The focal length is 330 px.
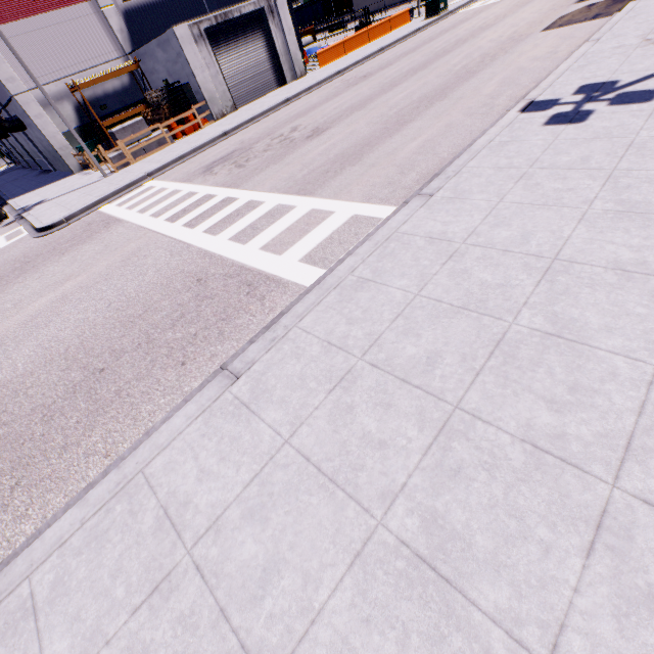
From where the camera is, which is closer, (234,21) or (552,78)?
(552,78)

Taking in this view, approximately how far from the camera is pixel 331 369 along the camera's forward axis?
4.07 meters

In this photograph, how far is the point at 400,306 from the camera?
177 inches

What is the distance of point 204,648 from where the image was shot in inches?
98.4

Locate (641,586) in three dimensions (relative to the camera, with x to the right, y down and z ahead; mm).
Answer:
(2006, 1654, 2088)

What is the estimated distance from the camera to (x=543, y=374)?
3.24 meters

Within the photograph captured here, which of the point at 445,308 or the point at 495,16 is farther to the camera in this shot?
the point at 495,16

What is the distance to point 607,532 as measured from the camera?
231 cm

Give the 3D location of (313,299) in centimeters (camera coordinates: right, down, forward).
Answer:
(-22, -42, 512)

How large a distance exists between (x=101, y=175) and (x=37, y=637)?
23729mm

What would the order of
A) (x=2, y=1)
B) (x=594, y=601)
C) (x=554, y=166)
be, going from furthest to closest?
(x=2, y=1) → (x=554, y=166) → (x=594, y=601)

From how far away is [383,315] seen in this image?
14.7 feet

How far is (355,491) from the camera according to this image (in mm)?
2986

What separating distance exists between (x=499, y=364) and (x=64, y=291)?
10857 mm

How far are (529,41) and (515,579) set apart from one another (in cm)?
1946

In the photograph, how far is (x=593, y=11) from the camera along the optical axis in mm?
14297

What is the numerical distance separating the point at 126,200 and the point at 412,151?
500 inches

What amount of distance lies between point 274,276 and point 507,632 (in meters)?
5.75

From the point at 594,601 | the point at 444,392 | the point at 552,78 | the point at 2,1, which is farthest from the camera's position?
the point at 2,1

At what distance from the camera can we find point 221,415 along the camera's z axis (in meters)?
4.06

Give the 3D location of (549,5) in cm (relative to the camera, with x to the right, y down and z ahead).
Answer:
(1239, -1792, 1823)

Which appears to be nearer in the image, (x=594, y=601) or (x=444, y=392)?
(x=594, y=601)

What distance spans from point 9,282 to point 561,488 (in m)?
15.6
